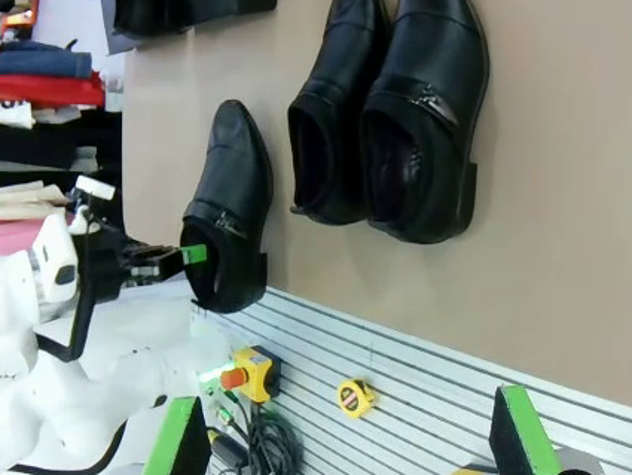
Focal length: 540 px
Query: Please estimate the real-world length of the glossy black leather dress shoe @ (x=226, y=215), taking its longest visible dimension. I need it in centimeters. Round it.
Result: 28 centimetres
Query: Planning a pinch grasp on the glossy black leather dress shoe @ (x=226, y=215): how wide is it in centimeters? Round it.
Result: 10 centimetres
